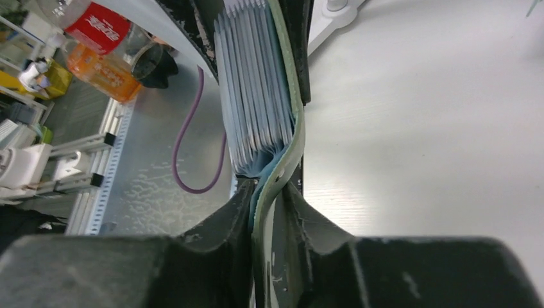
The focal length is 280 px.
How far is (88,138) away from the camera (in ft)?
2.357

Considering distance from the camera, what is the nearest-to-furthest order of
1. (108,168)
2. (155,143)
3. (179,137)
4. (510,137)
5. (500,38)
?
(510,137) < (500,38) < (179,137) < (155,143) < (108,168)

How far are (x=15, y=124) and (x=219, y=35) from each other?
3440 millimetres

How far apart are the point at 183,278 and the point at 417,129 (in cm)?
40.2

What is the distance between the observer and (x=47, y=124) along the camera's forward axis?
9.464ft

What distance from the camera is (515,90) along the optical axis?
0.338 m

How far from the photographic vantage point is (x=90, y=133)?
2381 mm

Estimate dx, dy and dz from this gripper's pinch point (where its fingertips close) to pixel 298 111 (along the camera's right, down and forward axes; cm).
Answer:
(1.1, -3.2, -5.1)

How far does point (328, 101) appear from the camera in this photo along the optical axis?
1.500 ft

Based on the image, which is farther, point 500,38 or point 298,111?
point 500,38

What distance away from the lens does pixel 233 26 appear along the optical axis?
0.109m

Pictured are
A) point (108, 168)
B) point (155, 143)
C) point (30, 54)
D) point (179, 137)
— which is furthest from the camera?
point (30, 54)

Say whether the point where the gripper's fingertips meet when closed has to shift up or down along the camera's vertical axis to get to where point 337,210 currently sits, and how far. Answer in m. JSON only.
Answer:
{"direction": "down", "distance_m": 0.060}

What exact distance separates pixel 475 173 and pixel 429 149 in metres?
0.057

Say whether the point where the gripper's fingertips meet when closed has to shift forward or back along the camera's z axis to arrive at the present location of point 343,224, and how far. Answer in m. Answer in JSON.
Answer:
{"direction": "forward", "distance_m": 0.224}

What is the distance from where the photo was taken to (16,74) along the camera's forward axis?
3.249m

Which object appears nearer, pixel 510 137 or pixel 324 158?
pixel 510 137

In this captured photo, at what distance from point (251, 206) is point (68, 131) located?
10.271ft

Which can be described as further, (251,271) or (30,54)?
(30,54)

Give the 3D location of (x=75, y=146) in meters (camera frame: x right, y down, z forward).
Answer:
(-0.526, -0.023, 0.741)

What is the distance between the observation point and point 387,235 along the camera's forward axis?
34.5cm

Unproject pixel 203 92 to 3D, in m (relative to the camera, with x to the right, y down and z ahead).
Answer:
(-0.148, -0.139, 0.613)

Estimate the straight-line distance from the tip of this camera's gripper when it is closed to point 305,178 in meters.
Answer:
0.282

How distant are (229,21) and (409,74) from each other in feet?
1.243

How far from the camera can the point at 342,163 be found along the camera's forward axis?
1.332ft

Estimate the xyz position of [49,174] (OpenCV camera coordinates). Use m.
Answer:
(-0.621, 0.056, 0.773)

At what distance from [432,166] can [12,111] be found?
385.0 centimetres
